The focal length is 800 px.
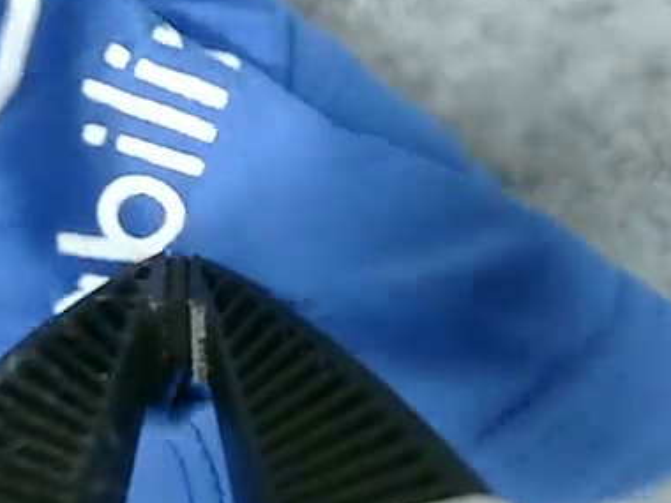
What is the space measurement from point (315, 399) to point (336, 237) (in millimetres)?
38

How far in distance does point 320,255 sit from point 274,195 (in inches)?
0.52

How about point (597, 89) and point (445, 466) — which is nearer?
point (445, 466)

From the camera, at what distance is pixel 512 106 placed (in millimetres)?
130

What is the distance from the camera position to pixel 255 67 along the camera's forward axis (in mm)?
117

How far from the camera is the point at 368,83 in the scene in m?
0.121

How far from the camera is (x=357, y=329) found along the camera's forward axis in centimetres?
14.1

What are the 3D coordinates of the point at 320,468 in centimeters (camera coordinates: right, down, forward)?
(-0.2, 2.4, 9.1)

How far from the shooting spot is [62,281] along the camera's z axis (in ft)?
0.434

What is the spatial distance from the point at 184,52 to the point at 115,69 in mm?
11

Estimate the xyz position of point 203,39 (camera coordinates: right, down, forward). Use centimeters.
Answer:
(-1.9, -3.1, 11.5)

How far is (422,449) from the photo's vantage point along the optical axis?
0.307 feet

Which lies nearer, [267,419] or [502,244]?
[267,419]

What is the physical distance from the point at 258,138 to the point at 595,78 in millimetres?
53

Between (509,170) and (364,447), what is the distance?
61mm

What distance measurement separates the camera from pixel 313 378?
10.4 centimetres

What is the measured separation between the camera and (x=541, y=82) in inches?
5.03

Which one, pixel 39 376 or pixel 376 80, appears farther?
pixel 376 80

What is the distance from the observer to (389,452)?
0.305 feet

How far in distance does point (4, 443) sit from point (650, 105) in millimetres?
105

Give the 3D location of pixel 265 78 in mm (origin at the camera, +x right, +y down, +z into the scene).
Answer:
(-10, -26, 118)
